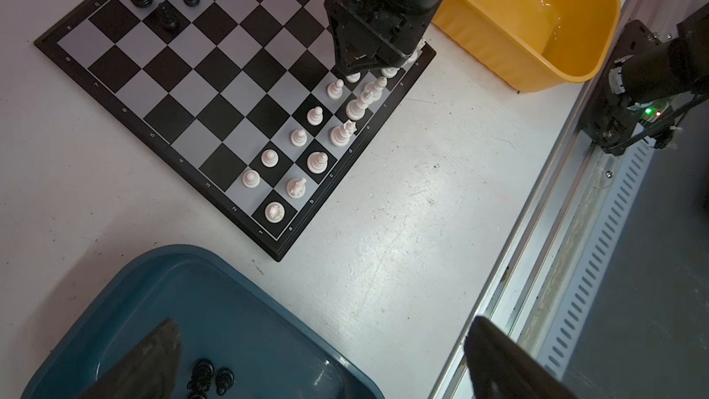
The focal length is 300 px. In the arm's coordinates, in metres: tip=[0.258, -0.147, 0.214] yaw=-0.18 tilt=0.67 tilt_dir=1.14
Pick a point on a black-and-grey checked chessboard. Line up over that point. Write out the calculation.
Black-and-grey checked chessboard: at (210, 88)
Going straight down, the gripper lands at: (277, 264)
Offset right in the picture ≈ -0.067 m
Offset up in the picture ≈ 0.157 m
Picture right, in the arm's axes = (cos(yaw), sin(yaw)) = (cos(-0.18), sin(-0.18)) = (0.984, -0.179)
Picture up, in the arm's axes = (-sin(yaw), cos(yaw)) = (0.179, 0.984)
Move = offset right · picture right + offset up · picture up = -0.067 · (0.984, -0.179) + 0.157 · (0.179, 0.984) = (-0.038, 0.166) m
Target = tip + move = (0.258, -0.147) + (-0.038, 0.166) = (0.220, 0.019) m
Distance to move = √((-0.038)² + 0.166²) = 0.170 m
Already lined up (within 0.02 m)? 0.170 ≥ 0.02, so no
